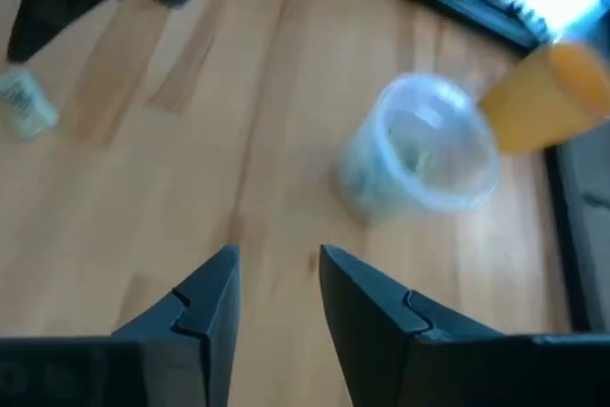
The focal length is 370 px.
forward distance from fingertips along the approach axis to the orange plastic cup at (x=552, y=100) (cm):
23.0
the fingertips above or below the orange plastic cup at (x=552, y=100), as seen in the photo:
below
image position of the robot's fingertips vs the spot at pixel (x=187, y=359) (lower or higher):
higher
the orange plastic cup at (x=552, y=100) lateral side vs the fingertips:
right
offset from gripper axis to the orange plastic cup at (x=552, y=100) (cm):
right: 24.8 and up: 2.7
